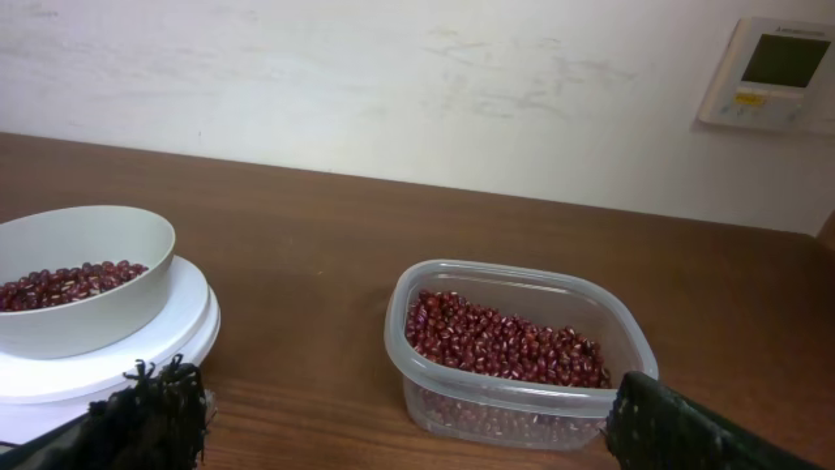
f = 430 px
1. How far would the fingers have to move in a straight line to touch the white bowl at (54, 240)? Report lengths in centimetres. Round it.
33
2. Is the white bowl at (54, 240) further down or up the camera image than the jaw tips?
up
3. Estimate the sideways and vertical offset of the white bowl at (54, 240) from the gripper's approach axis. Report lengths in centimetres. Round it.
26 left; 6 down
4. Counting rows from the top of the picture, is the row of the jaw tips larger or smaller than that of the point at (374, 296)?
larger
